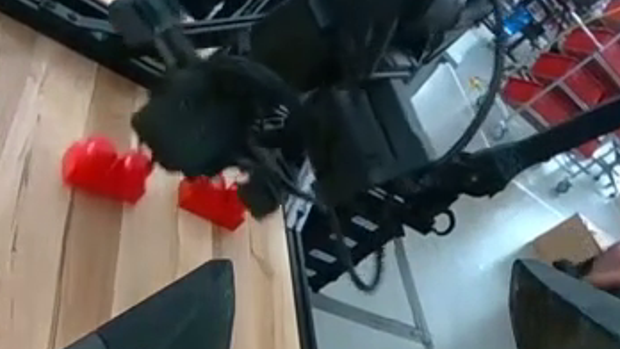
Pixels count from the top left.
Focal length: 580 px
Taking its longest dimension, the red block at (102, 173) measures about 6.4 centimeters.
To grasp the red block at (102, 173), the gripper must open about 4.4 centimeters.
